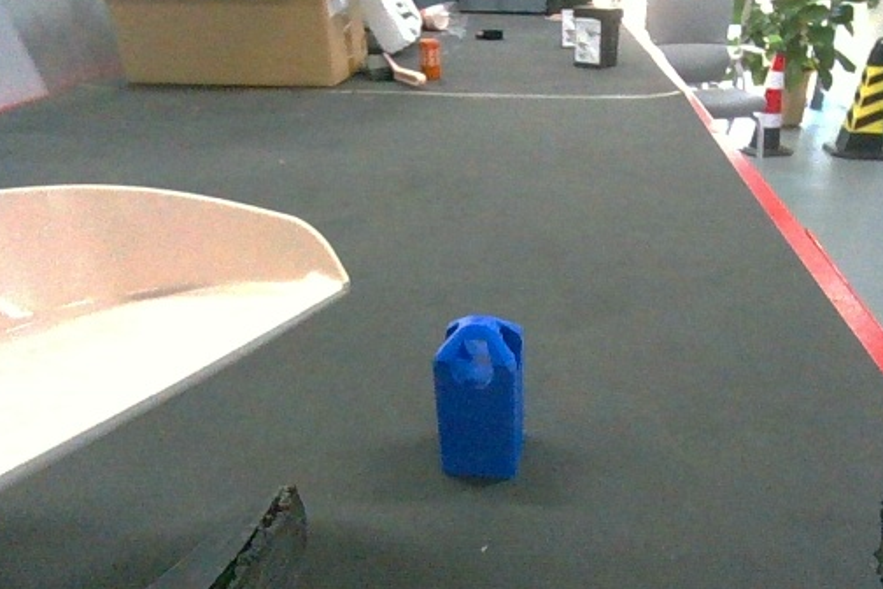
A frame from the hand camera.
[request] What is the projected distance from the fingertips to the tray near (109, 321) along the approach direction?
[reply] roughly 22.6 centimetres
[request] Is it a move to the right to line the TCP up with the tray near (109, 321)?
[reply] no
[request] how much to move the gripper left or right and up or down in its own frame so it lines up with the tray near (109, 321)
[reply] left 21.6 centimetres; down 8.8 centimetres
